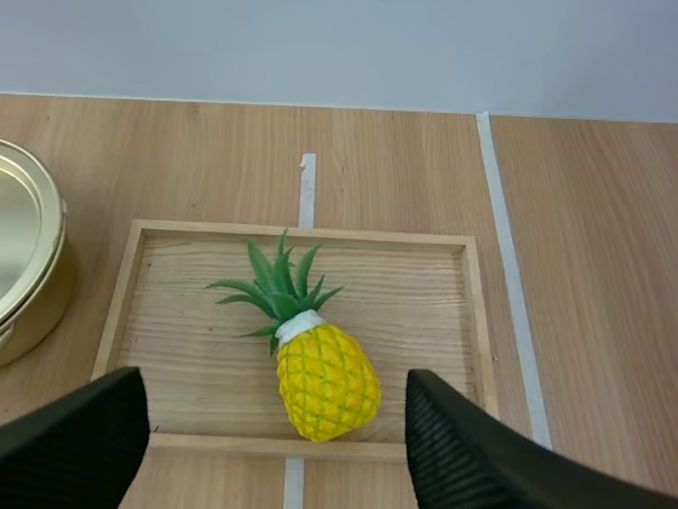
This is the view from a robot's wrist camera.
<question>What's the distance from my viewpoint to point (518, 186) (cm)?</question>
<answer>42.3 cm</answer>
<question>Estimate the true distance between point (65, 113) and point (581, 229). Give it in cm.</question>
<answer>47.8 cm</answer>
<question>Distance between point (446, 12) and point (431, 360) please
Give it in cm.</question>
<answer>26.7 cm</answer>
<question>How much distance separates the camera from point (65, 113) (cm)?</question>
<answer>43.4 cm</answer>
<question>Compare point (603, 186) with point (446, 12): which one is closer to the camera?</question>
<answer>Point (446, 12)</answer>
